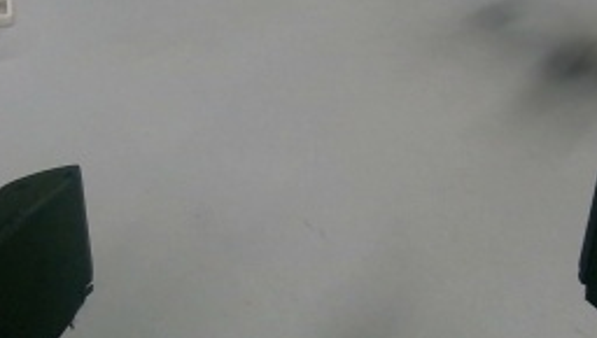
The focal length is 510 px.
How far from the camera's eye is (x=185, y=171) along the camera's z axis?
0.681 feet

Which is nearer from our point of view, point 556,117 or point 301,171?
point 301,171

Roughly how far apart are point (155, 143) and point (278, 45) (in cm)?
10.8

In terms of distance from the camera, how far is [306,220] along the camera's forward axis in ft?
0.674

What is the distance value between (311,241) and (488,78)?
7.41 inches

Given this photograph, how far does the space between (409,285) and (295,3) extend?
207mm

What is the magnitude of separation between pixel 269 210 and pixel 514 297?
0.337ft

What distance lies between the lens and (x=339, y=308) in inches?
7.13

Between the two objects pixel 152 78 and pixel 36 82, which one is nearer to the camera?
pixel 36 82

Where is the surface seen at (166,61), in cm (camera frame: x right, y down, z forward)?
(-6.7, -5.5, 25.4)

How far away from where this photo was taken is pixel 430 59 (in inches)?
12.53

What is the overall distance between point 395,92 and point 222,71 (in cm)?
9.7

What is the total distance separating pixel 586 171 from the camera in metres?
0.275

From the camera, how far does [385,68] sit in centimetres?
29.9

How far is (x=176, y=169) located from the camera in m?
0.208

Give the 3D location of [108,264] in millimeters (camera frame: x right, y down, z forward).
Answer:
(-64, 32, 171)

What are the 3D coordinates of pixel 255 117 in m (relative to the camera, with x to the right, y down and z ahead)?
(-0.021, -0.025, 0.241)

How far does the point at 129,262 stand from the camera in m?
0.174

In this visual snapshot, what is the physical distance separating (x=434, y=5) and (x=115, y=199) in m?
0.286

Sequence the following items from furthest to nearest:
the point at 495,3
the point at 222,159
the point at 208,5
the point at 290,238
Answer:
the point at 495,3 > the point at 208,5 > the point at 222,159 > the point at 290,238

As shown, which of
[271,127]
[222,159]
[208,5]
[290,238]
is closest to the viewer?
[290,238]

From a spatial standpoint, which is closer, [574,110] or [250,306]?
[250,306]

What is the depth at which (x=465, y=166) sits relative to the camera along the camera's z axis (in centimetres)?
25.4
